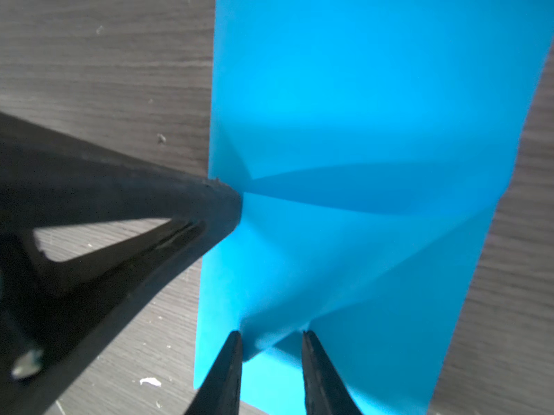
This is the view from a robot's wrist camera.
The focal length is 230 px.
Could you check which is nearer to the camera, point <330, 358> or point <158, 385>? Tell me briefly.

point <330, 358>

Between point <10, 59> and point <202, 99>, which is at greater depth? Tell me briefly.

Point <10, 59>, by depth.

ok so point <531, 139> and point <54, 22>, which one is further away from the camera in this shot
Answer in a sentence.

Point <54, 22> lies farther out.

What distance separates point <166, 107> from the camera? Tell me briefly.

Roughly 8.4 cm from the viewpoint.

